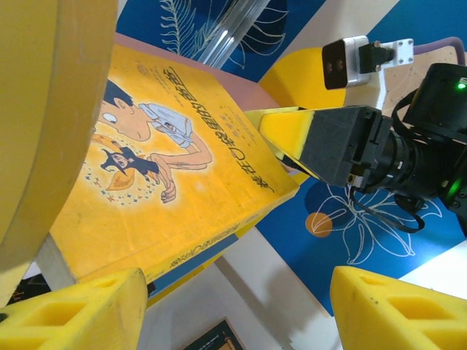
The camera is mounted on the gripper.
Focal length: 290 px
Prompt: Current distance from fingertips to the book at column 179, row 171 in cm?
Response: Looks like 8 centimeters.

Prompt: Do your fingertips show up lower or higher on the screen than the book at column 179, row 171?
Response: In the image, the fingertips appear lower than the book at column 179, row 171.

